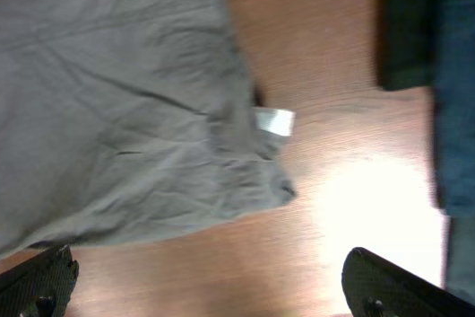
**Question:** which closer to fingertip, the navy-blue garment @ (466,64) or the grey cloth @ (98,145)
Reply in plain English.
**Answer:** The grey cloth is closer.

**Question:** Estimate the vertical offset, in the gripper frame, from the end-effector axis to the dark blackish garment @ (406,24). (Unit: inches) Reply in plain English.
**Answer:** I'd say 2.7 in up.

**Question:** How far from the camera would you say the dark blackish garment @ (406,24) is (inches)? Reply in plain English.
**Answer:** It's roughly 11.4 in from the lens.

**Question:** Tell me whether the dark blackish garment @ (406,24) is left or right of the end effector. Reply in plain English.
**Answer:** Right!

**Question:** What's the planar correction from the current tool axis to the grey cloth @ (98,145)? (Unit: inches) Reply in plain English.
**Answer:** You'd move 5.1 in left and 2.4 in down.

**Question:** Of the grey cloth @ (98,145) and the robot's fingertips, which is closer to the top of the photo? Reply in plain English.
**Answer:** The grey cloth @ (98,145) is closer to the top edge than the robot's fingertips.

